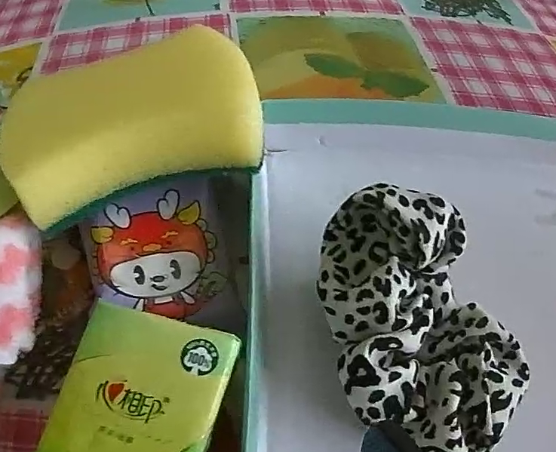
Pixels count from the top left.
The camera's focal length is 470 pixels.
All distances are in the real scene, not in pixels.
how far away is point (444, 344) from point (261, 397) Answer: 6.6 centimetres
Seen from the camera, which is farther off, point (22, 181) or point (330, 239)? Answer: point (330, 239)
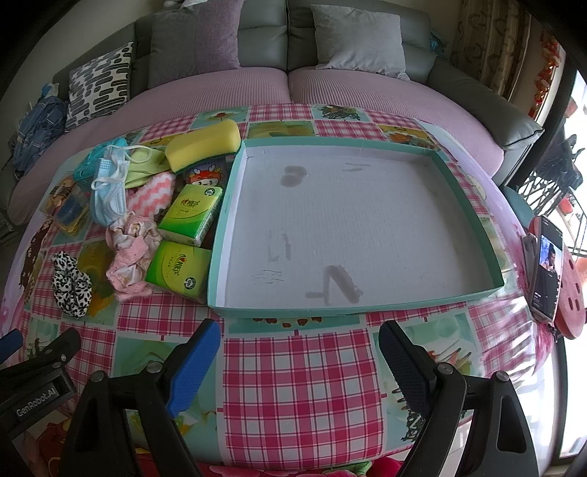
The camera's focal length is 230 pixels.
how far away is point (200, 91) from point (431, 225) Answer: 69.5 centimetres
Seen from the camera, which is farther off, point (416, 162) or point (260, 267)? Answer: point (416, 162)
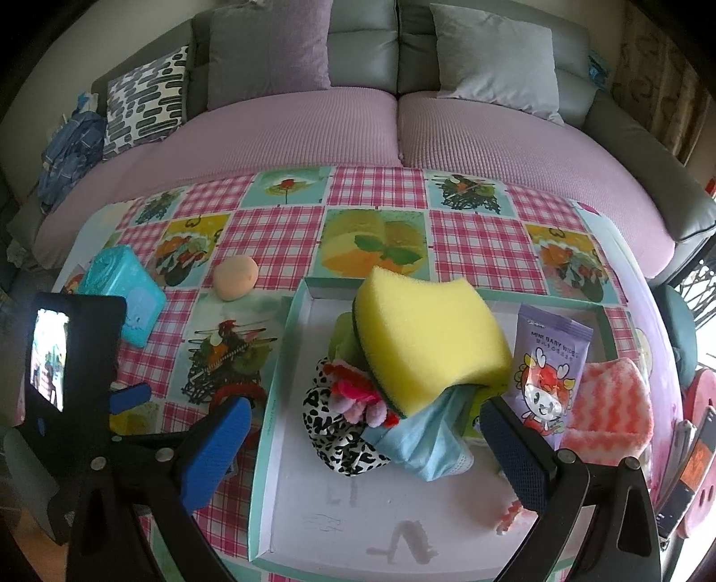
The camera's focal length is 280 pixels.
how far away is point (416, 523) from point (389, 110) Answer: 78.6 centimetres
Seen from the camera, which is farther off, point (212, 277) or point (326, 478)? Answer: point (212, 277)
